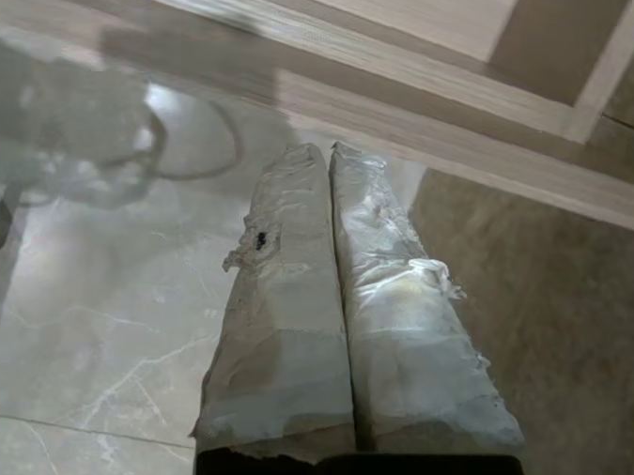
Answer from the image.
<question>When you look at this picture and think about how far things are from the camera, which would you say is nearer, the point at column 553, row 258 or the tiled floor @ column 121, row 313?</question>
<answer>The point at column 553, row 258</answer>
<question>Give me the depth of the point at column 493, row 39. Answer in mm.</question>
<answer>448 mm</answer>
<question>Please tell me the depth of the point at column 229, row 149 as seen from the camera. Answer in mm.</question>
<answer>716 mm</answer>
